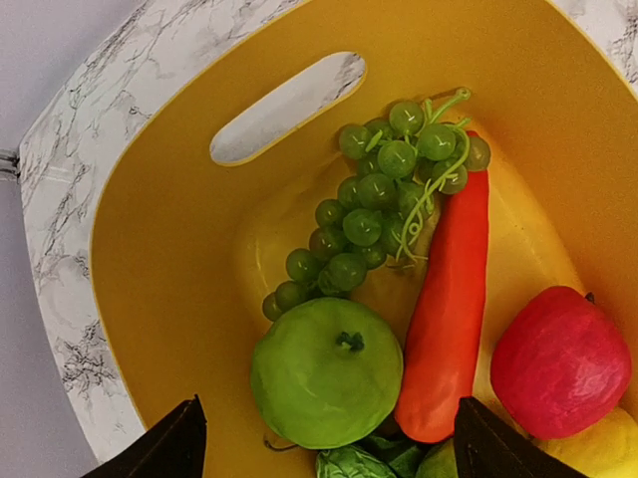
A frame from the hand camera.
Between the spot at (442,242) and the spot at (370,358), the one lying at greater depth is the spot at (442,242).
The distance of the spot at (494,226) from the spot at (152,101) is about 11.7 inches.
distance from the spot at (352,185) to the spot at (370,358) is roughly 3.3 inches
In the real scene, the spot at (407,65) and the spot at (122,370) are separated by 7.2 inches, point to point.
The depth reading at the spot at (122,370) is 4.4 inches.
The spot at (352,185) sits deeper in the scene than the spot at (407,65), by 1.1 inches.
